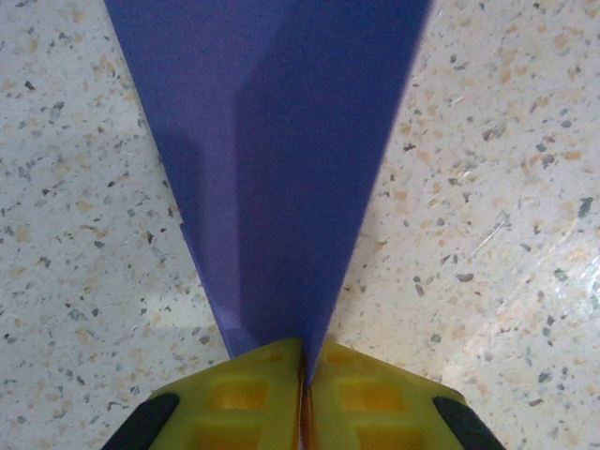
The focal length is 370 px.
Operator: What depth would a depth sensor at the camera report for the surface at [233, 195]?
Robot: 9.8 centimetres.
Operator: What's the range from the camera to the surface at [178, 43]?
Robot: 10.3 centimetres.
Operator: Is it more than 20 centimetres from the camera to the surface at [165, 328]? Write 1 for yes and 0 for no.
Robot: 0
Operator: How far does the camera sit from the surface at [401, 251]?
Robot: 9.4 centimetres.
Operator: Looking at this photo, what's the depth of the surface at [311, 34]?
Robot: 9.9 centimetres.
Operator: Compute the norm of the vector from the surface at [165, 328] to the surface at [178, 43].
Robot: 8.0 centimetres.
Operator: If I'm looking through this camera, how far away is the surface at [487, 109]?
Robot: 9.4 centimetres.
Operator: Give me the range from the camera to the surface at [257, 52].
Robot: 10.0 centimetres.
